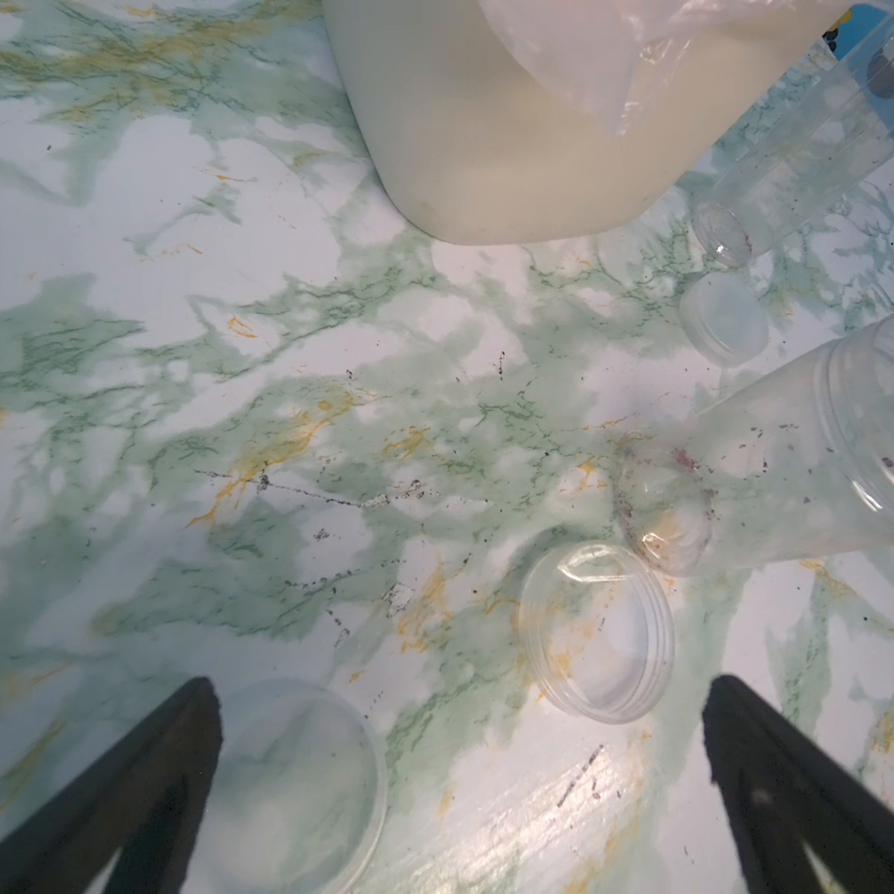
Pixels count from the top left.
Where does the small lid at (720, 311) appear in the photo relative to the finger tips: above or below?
Above.
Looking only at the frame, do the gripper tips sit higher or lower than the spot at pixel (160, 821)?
Higher.
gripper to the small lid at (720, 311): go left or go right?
Right.
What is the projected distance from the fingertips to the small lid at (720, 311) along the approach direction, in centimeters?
About 24 cm.
